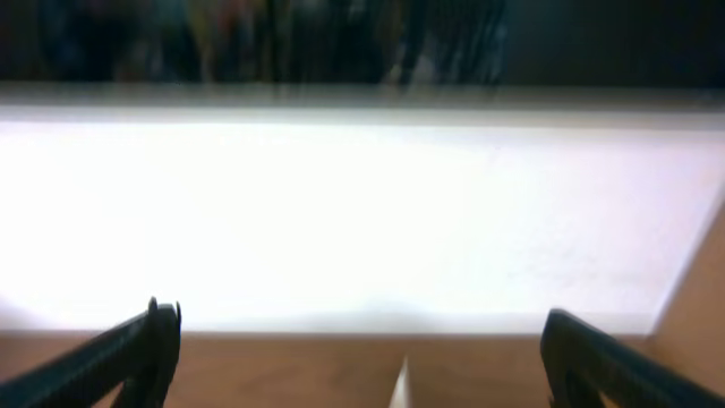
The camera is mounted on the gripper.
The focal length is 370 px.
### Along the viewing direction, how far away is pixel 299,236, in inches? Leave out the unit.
22.3

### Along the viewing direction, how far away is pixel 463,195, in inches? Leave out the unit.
20.9

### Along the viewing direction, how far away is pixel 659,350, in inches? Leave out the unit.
22.9

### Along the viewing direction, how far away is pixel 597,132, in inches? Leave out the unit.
18.8

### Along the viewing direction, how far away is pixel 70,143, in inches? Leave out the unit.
19.2

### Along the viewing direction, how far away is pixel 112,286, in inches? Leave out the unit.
24.3

